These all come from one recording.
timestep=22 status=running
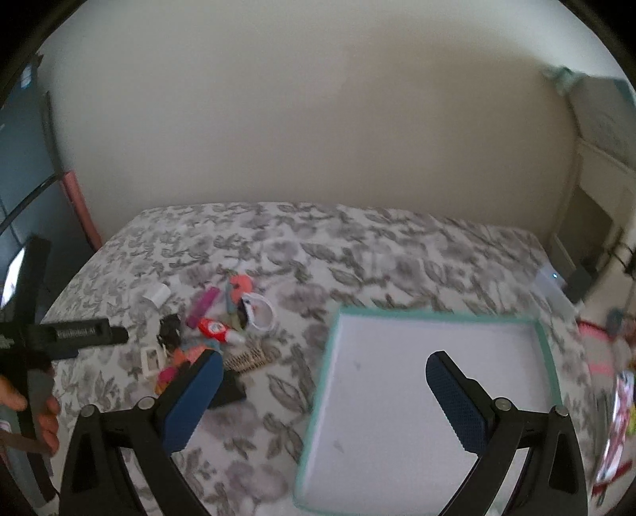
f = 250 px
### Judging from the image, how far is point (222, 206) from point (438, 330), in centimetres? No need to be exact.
61

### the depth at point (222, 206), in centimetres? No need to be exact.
62

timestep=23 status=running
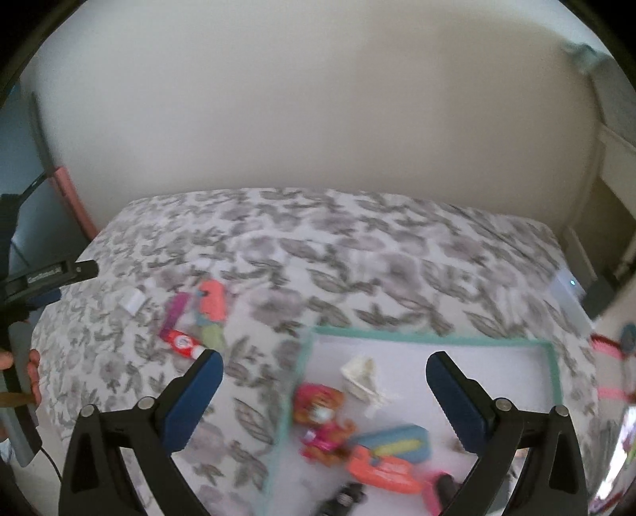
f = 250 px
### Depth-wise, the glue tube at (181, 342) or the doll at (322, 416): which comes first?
doll

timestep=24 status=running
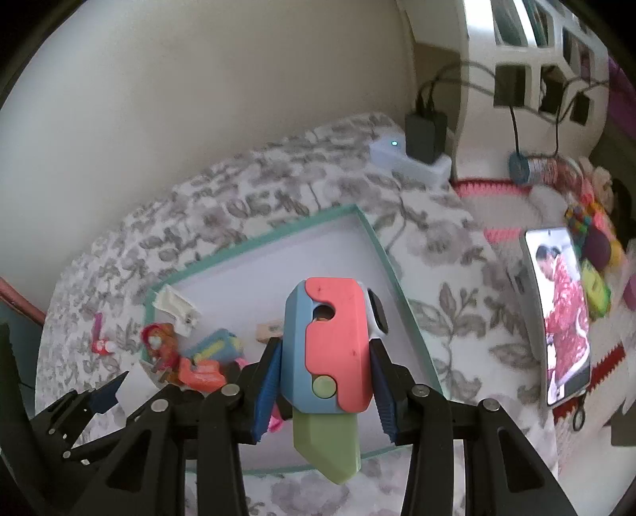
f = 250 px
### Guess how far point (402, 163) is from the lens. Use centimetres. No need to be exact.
29

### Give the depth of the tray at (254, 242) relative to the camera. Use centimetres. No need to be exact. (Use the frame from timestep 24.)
26

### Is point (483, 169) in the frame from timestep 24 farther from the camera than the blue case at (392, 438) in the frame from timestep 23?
yes

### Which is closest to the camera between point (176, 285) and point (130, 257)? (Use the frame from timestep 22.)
point (176, 285)

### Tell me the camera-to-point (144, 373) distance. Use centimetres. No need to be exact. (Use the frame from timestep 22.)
24

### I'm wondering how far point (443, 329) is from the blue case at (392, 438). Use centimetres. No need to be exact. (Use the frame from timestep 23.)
14

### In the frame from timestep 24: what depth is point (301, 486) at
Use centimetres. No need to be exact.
15

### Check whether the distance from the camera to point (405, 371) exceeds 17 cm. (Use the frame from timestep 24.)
no

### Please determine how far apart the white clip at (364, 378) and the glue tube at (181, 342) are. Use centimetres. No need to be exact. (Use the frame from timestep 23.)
22

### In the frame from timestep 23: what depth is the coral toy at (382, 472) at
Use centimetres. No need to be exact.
15

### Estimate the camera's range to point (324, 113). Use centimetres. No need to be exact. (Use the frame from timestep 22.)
44

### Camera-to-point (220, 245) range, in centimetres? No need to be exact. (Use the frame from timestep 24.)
32

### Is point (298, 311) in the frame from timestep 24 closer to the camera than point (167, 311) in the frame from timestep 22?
yes

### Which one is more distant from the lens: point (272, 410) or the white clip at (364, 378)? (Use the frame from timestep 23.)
point (272, 410)

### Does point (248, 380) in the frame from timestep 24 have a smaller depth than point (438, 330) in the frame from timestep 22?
yes

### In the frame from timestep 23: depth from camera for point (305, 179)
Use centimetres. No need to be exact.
50

